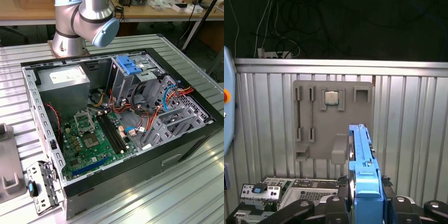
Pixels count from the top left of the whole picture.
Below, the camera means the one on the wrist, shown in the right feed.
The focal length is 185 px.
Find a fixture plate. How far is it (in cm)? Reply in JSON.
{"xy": [332, 121], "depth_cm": 49.7}
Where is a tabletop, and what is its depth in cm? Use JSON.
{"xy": [434, 140], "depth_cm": 50.7}
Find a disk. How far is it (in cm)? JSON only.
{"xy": [359, 154], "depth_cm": 17.5}
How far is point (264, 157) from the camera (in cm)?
53.4
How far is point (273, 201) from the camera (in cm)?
41.5
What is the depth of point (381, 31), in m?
1.225
